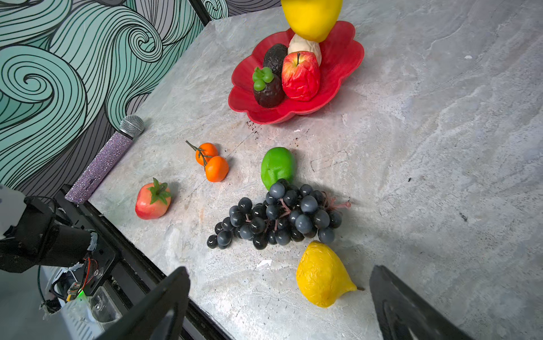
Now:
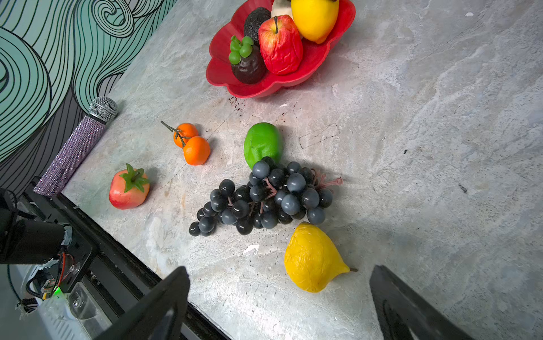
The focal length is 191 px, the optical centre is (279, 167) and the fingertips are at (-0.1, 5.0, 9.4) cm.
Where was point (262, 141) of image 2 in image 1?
[278, 164]
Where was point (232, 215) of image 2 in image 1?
[249, 231]
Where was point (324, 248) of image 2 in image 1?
[333, 265]
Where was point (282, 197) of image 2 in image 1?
[296, 217]
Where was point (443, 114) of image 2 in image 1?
[445, 147]
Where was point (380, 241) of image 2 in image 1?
[386, 263]
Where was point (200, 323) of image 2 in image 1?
[212, 332]
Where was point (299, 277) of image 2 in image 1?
[310, 292]
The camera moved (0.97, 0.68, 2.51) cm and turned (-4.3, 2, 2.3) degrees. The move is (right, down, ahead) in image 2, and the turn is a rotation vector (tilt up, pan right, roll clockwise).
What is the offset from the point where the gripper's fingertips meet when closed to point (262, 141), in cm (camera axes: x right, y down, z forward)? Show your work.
Same point in image 1: (278, 164)
Lens distortion: small
With the camera's turn undone = (278, 164) rotated by (4.3, -2, -2.3) degrees = (271, 150)
Shift in x = 271 - 262 = 9 px, too small to triangulate
Depth ≈ 23.4 cm
Right of the camera ≈ -2.0 cm
Down from the camera ≈ -2.9 cm
Offset = (right, down, depth) - fingertips = (-2.0, -2.9, 23.4) - (-0.1, 5.0, 9.4) = (-1.9, -7.9, 14.0) cm
Between the fingers? no
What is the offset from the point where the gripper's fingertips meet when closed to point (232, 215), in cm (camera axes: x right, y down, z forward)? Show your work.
Same point in image 1: (249, 231)
Lens distortion: small
With the camera's turn undone = (249, 231) rotated by (4.3, -2, -2.3) degrees = (245, 217)
Shift in x = 245 - 232 = 13 px
Pixels from centre = 245 - 279 = -34 px
Depth = (focal length × move right - pixels from centre × move ahead) / shift = (191 × 0.97 - (-34) × 2.51) / 13 = (185.27 - (-85.34)) / 13 = 270.61 / 13 = 20.8 cm
Right of the camera ≈ -5.1 cm
Down from the camera ≈ 4.9 cm
Offset = (right, down, depth) - fingertips = (-5.1, 4.9, 20.8) - (-0.1, 5.0, 9.4) = (-5.0, -0.1, 11.4) cm
Between the fingers? no
